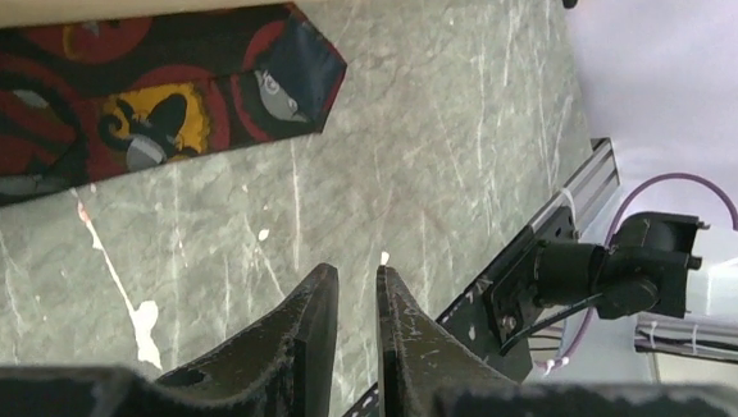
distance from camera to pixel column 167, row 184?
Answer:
10.8 in
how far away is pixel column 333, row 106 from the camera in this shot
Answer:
14.3 in
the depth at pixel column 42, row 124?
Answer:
8.9 in
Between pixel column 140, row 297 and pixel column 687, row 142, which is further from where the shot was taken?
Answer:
pixel column 687, row 142
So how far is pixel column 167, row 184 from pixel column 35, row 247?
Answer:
2.6 in
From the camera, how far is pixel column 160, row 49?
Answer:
10.7 in
